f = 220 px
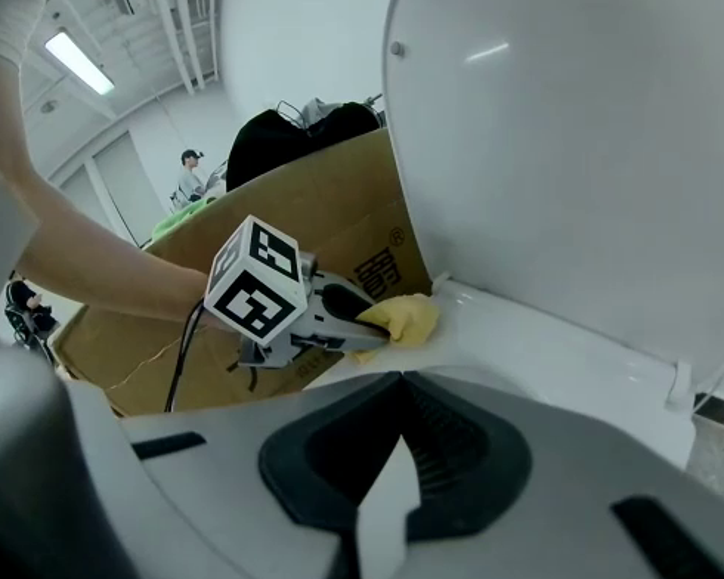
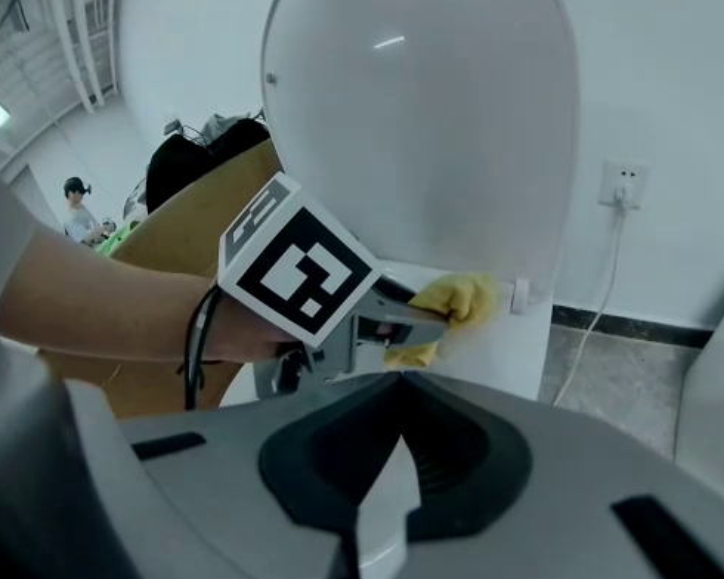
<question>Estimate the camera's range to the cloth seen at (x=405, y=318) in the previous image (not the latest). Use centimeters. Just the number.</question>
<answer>23.8</answer>
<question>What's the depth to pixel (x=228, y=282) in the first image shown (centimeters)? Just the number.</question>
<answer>16.4</answer>
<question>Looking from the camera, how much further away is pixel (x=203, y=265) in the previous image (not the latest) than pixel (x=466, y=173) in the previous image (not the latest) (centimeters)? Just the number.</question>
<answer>9.3</answer>
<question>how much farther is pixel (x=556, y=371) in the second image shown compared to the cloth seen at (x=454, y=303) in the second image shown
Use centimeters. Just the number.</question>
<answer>23.9</answer>
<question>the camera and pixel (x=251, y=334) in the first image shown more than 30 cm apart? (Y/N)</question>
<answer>N</answer>
